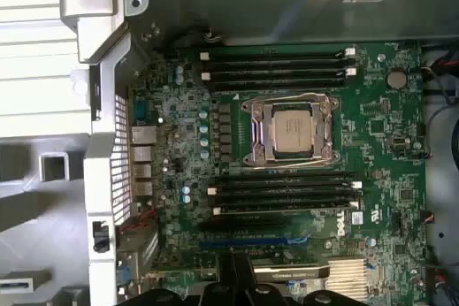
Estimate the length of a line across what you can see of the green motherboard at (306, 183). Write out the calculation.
Physical size ≈ 28.6 cm
Opposite edges: (152, 183), (424, 183)
Size in pixels = 424 - 152 = 272 px
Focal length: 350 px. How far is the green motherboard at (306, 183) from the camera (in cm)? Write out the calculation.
Depth = focal length · physical size / size in pixels = 350 · 28.6 / 272 = 36.8 cm
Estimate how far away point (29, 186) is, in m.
0.379
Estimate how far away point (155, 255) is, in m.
0.333
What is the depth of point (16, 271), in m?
0.379
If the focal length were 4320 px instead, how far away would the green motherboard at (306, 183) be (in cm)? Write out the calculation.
Depth = focal length · physical size / size in pixels = 4320 · 28.6 / 272 = 454.2 cm
